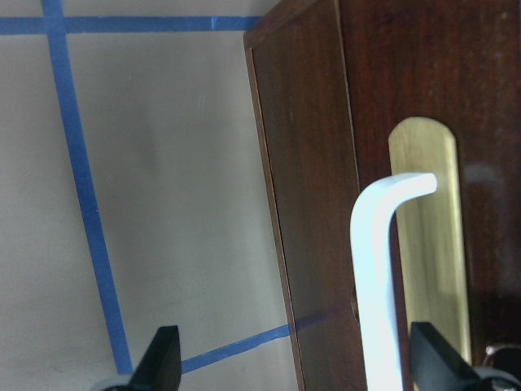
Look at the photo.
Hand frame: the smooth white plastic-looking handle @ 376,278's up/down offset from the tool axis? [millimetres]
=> Up: 32mm
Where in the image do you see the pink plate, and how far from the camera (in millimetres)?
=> I'd need a view that shows the pink plate, and this one doesn't.
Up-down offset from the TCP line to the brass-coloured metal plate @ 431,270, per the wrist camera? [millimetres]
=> Up: 31mm
